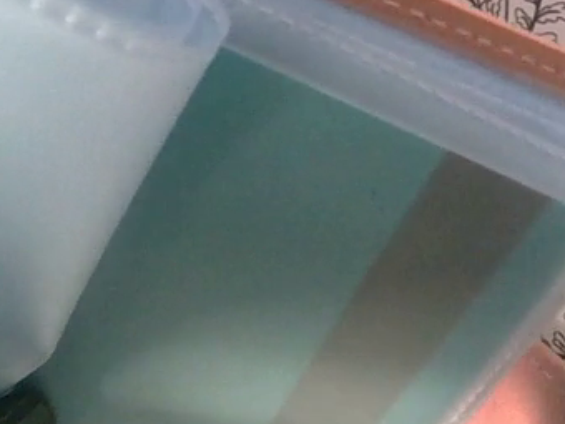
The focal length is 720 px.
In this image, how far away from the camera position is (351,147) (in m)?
0.072

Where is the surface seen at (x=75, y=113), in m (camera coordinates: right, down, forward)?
(-0.019, -0.009, 0.068)

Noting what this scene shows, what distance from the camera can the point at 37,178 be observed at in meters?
0.073

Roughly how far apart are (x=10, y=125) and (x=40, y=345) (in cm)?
3.1

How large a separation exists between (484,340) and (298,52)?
0.139 feet

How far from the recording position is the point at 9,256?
3.11 inches

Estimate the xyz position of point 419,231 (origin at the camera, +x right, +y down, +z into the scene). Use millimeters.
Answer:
(15, 2, 77)

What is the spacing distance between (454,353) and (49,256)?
4.8 cm

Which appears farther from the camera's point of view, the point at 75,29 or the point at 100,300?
the point at 100,300

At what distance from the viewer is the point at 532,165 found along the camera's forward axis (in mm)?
73

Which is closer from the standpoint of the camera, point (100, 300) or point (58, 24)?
point (58, 24)

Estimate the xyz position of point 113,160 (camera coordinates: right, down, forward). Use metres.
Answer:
(-0.017, -0.005, 0.072)

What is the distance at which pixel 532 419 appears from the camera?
4.38 inches

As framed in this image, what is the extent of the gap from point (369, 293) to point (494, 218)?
17 millimetres

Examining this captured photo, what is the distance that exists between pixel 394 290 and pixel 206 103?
3.0cm

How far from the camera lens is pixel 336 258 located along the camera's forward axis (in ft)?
0.262

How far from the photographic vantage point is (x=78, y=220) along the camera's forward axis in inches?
3.01

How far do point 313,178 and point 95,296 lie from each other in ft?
0.102

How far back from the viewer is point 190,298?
85 millimetres

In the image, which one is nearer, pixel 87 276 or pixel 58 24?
pixel 58 24

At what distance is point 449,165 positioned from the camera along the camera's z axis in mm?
72
